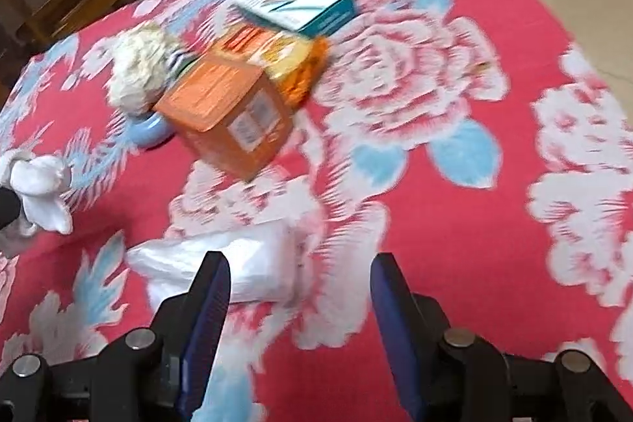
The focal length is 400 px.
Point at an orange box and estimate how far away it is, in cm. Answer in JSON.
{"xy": [225, 106], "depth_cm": 17.9}
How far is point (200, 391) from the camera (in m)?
0.07
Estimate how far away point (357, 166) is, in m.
0.19
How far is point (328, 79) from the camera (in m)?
0.23
